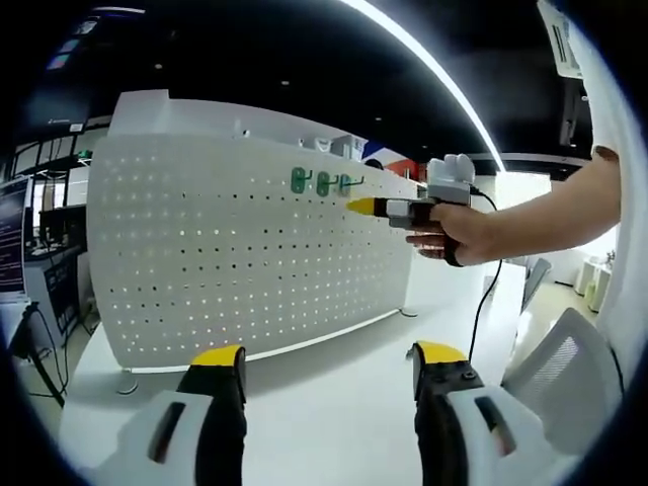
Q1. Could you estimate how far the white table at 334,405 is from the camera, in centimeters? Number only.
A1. 24.7

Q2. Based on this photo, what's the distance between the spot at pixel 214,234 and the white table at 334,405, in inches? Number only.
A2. 11.9

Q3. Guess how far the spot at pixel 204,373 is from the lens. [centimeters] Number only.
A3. 6.7

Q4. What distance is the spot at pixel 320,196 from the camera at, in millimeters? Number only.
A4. 371

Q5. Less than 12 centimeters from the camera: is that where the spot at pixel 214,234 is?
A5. No.

